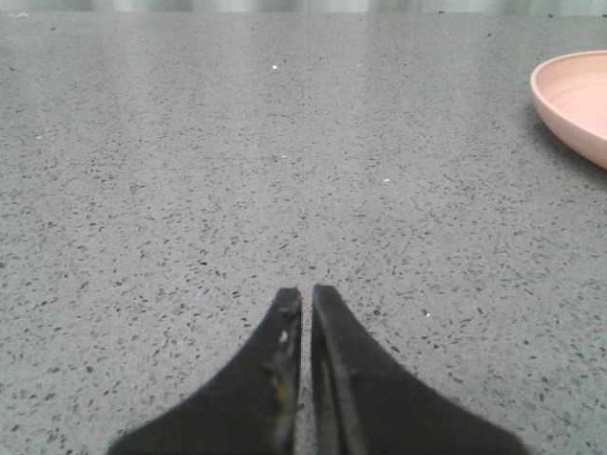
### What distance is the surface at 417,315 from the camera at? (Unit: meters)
0.179 m

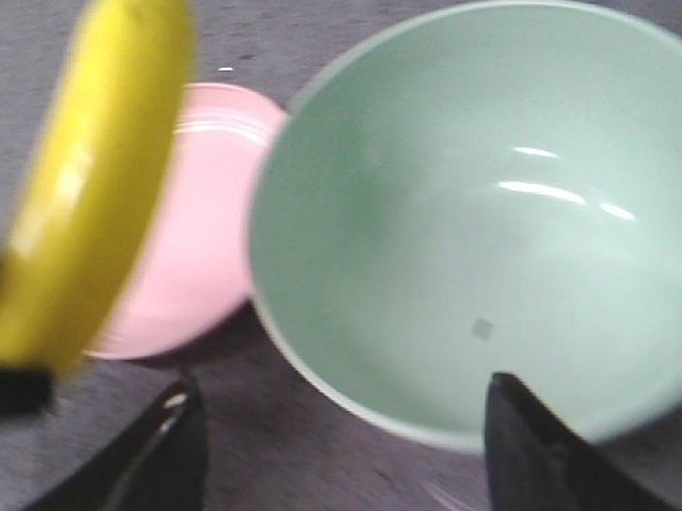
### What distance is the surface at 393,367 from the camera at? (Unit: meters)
0.296 m

